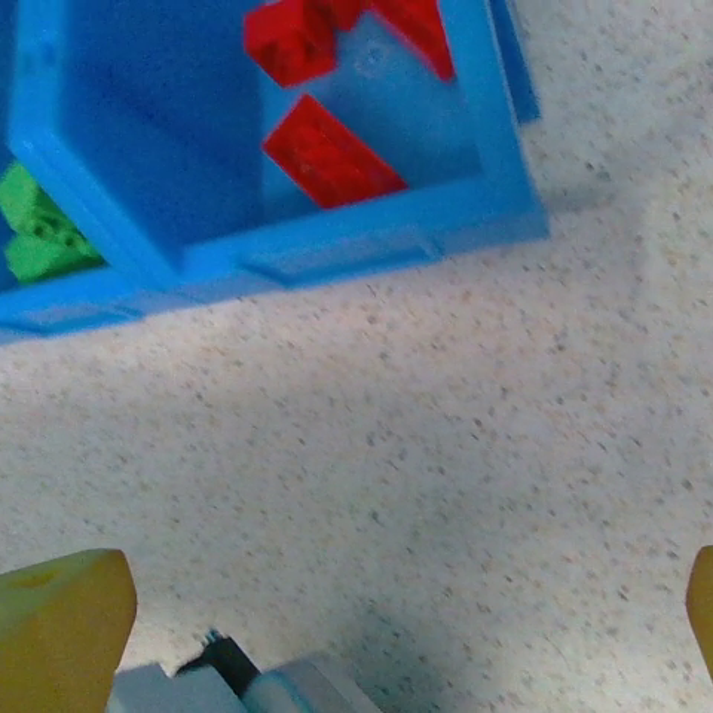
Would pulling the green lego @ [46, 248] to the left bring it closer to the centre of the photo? No
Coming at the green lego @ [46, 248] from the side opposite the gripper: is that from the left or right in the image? Left
